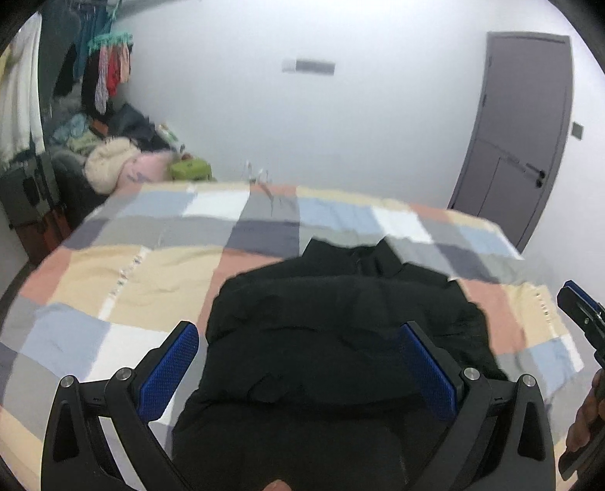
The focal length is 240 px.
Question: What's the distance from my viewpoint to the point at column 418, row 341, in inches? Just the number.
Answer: 3.6

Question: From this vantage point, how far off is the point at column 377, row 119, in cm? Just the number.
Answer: 147.0

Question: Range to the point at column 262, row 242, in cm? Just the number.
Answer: 58.3

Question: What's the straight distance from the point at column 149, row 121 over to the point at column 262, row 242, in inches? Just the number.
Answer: 64.7

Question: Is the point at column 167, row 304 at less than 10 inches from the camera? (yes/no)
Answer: No

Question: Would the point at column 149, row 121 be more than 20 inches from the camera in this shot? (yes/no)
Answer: Yes

